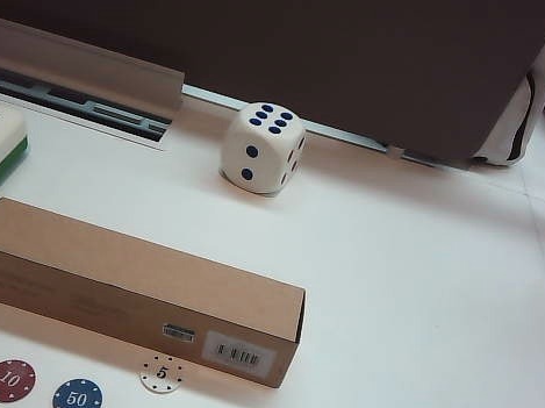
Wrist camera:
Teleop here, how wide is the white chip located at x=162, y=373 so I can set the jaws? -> approx. 35 mm
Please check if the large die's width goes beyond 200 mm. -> no
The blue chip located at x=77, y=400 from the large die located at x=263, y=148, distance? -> approx. 356 mm
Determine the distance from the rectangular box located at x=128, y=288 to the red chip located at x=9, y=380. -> approx. 121 mm
